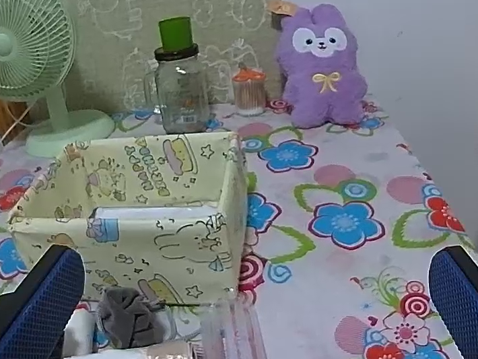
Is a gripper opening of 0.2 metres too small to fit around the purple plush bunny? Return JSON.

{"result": false}

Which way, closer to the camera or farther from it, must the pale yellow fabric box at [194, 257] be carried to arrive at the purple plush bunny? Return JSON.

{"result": "farther"}

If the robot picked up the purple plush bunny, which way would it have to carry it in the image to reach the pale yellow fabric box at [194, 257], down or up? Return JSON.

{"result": "down"}

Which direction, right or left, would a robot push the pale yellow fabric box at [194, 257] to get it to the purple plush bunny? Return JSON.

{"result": "right"}

